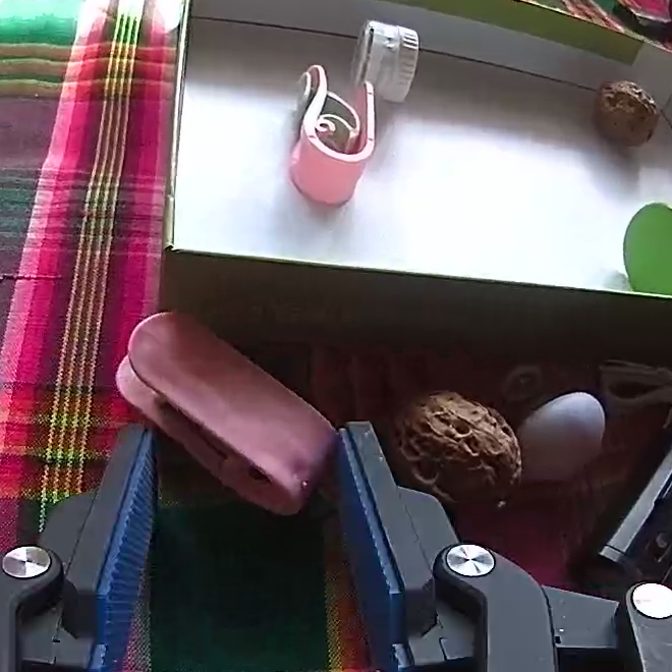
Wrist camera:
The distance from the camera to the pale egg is 12.6 centimetres.
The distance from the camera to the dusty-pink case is 11.8 centimetres.
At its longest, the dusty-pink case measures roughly 4.6 centimetres.
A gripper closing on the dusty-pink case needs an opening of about 2.3 centimetres.
